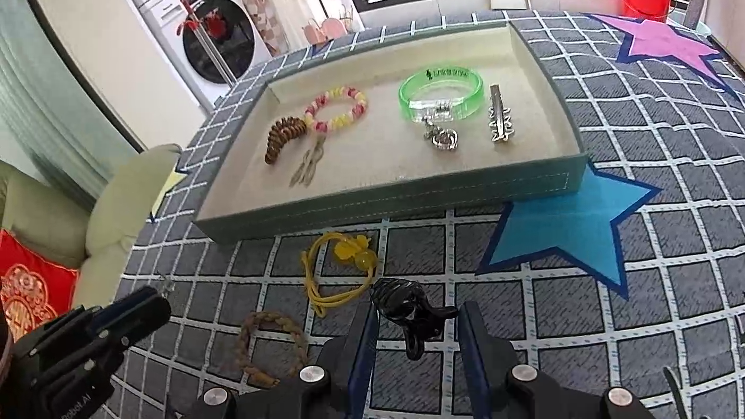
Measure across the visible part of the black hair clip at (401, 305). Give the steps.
Actual size ≈ 3.6 cm
Edges: (375, 282), (438, 338)
Size in the image = sqrt((438 - 375)^2 + (338 - 282)^2) = 84 px
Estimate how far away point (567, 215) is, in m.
0.187
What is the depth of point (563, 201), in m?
0.193
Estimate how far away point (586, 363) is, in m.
0.139
